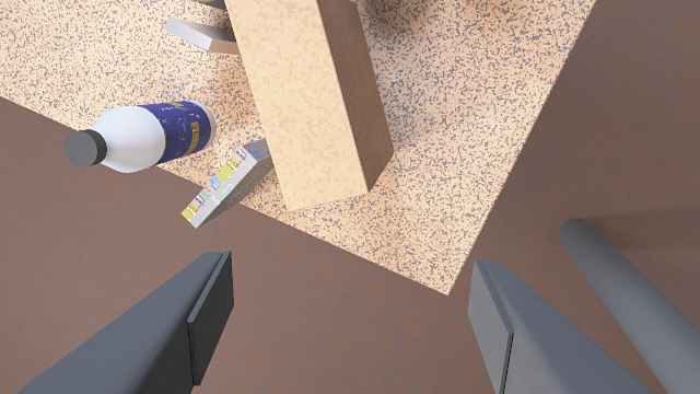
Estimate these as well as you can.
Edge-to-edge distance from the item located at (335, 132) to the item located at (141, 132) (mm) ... 131 mm
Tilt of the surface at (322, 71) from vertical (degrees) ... 90 degrees
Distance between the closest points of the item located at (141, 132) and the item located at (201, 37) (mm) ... 73 mm
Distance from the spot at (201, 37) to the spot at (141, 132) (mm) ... 104 mm
